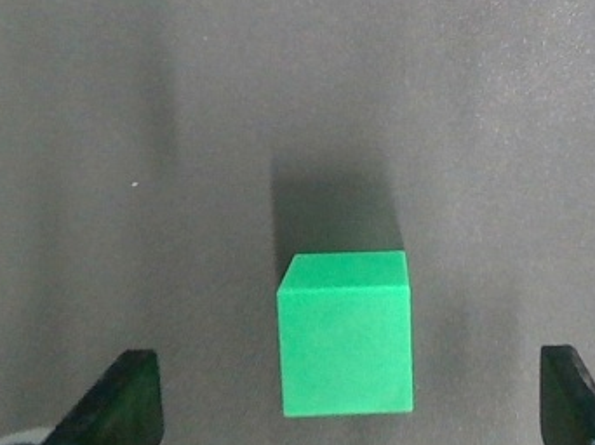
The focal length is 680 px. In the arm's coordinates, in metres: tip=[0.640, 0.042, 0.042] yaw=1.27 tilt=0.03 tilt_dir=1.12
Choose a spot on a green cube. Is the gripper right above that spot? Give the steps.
Green cube: at (347, 332)
Where the gripper would land: (354, 376)
Offset right in the picture ≈ -0.002 m
Offset up in the picture ≈ 0.012 m
Picture right, in the arm's axes = (cos(yaw), sin(yaw)) = (cos(1.27), sin(1.27)) = (0.296, 0.955)
Picture up, in the arm's axes = (-sin(yaw), cos(yaw)) = (-0.955, 0.296)
Move = offset right × picture right + offset up × picture up = -0.002 × (0.296, 0.955) + 0.012 × (-0.955, 0.296) = (-0.012, 0.002) m
Target = tip + move = (0.640, 0.042) + (-0.012, 0.002) = (0.628, 0.044) m
Length of the move = √((-0.012)² + 0.002²) = 0.012 m
Lined up (within 0.02 m)? 0.012 < 0.02, so yes
